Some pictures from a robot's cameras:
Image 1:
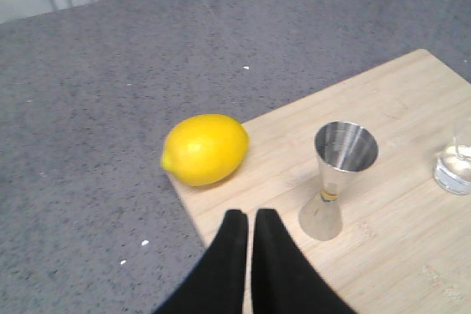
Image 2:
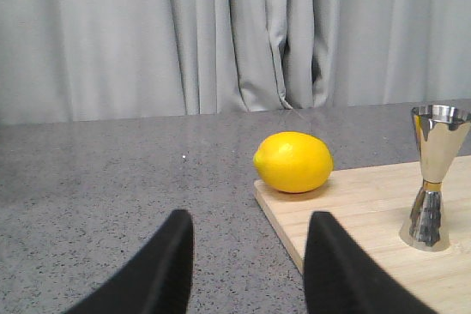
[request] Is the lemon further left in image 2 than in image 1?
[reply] no
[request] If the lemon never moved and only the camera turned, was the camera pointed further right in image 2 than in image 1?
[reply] no
